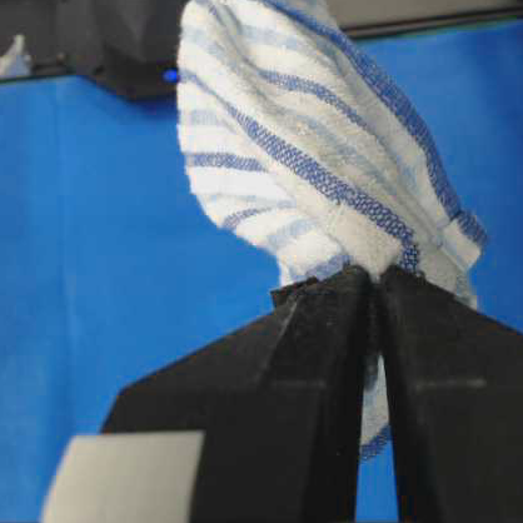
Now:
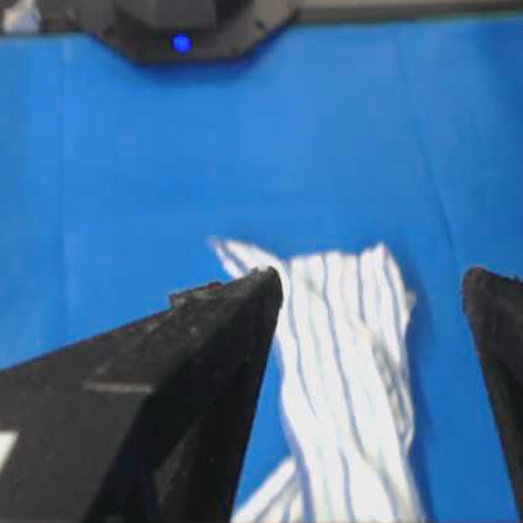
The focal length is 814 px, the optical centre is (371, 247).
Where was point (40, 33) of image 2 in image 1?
[32, 77]
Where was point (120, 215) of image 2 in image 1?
[118, 251]
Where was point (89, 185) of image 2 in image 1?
[86, 224]
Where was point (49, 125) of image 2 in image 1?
[45, 167]
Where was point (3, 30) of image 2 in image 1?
out of view
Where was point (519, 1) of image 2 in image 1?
[505, 10]
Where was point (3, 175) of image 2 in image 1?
[2, 220]
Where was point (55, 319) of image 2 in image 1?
[58, 359]
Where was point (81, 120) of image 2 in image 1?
[76, 160]
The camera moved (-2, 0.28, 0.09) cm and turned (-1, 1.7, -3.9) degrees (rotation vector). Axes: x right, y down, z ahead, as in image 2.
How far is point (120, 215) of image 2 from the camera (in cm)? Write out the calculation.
Match in image 1: (118, 251)
Lens distortion: small
Without the rotation = (118, 251) rotated by (1, -1.7, 3.9) degrees = (92, 219)
Parallax in x = 92 - 120 = -28 px
Pixels from centre = 92 - 371 = -279 px
Depth = (focal length * move right - pixels from centre * move ahead) / parallax = (814 * (-2) - (-279) * 0.09) / (-28) = (-1628 - (-25.11)) / (-28) = -1602.89 / (-28) = 57.2 cm
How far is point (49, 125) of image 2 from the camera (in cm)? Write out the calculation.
Match in image 1: (45, 167)
Lens distortion: small
Without the rotation = (45, 167) rotated by (1, -1.7, 3.9) degrees = (23, 128)
Parallax in x = 23 - 49 = -26 px
Pixels from centre = 23 - 371 = -348 px
Depth = (focal length * move right - pixels from centre * move ahead) / parallax = (814 * (-2) - (-348) * 0.09) / (-26) = (-1628 - (-31.32)) / (-26) = -1596.68 / (-26) = 61.4 cm
